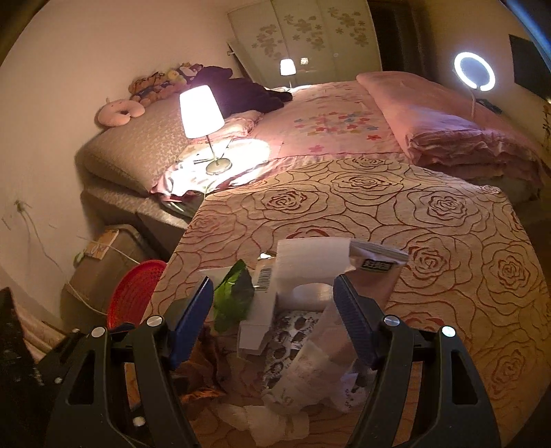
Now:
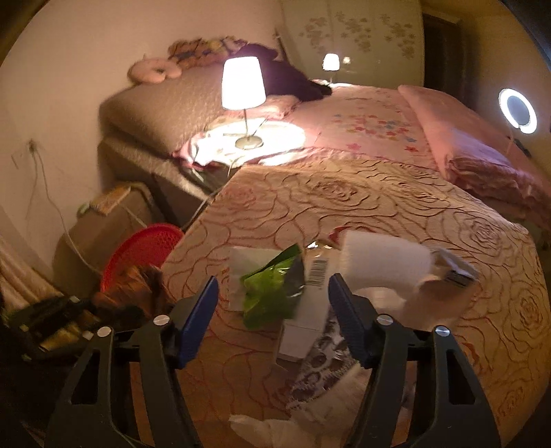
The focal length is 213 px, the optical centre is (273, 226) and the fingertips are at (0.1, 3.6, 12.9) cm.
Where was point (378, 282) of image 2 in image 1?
[304, 279]
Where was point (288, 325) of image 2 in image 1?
[243, 325]
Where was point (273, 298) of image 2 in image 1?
[228, 306]
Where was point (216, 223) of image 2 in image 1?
[189, 252]
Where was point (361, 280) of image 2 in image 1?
[288, 280]
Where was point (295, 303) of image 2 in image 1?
[246, 307]
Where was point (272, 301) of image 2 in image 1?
[227, 308]
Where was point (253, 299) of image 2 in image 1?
[215, 309]
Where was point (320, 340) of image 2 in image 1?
[278, 335]
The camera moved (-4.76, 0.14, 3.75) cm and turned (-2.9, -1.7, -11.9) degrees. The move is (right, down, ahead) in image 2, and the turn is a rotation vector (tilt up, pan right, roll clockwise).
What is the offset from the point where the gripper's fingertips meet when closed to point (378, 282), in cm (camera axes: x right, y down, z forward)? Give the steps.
Same point in image 1: (304, 279)
Lens distortion: too large to triangulate
Depth by eye ≈ 12.8 cm
Right of the camera ≈ 7.1 cm
Down from the camera ≈ 3.7 cm
Offset = (right, down, depth) − fingertips = (7.1, 3.7, 12.8) − (0.1, 3.6, 12.9) = (7.0, 0.1, -0.1) cm
Between the fingers? no
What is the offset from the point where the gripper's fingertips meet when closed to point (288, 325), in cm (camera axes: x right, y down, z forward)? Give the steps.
Same point in image 1: (243, 325)
Lens distortion: too large to triangulate
Depth by eye ≈ 13.8 cm
Right of the camera ≈ 1.1 cm
Down from the camera ≈ 6.9 cm
Offset = (right, down, depth) − fingertips = (1.1, 6.9, 13.8) − (0.1, 3.6, 12.9) = (1.0, 3.3, 0.9) cm
Between the fingers? no
